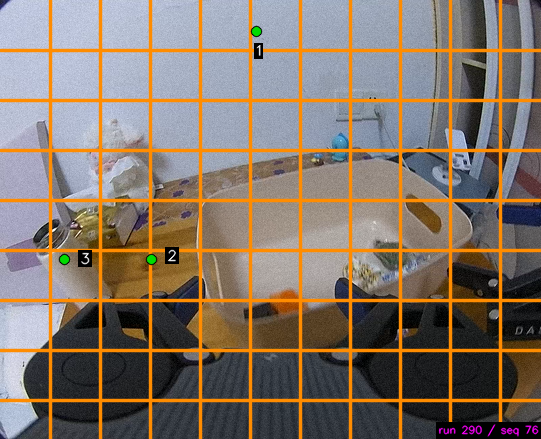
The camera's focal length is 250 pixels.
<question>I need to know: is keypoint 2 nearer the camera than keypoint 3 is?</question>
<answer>no</answer>
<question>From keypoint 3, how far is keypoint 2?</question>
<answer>about 6.8 inches</answer>
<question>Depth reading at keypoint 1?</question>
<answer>about 18.5 inches</answer>
